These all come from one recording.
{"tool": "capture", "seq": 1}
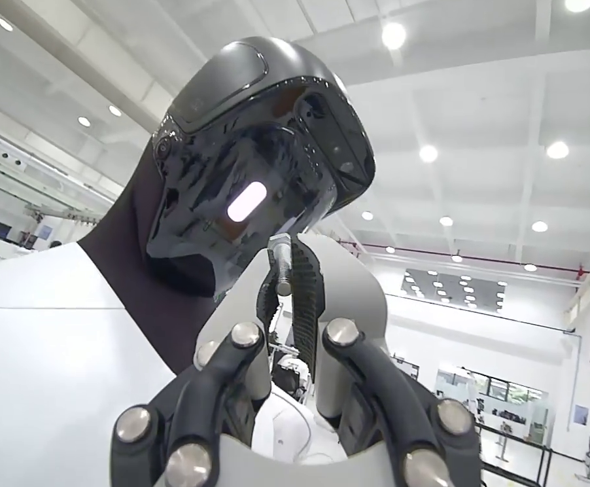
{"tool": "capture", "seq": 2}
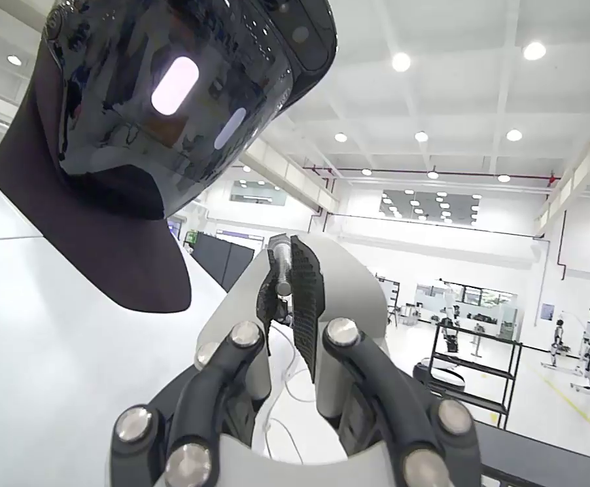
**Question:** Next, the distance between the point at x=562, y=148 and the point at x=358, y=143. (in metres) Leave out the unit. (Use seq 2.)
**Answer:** 3.97

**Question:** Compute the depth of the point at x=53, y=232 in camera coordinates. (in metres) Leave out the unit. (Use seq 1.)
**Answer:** 6.39

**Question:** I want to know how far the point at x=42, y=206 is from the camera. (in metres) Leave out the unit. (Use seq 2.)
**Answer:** 0.20

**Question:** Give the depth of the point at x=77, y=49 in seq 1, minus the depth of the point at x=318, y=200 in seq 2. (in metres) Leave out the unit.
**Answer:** -3.48

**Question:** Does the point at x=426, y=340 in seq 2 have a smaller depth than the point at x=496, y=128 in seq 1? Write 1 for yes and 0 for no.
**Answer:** 0

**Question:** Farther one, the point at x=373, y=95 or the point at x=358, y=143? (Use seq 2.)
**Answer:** point at x=358, y=143

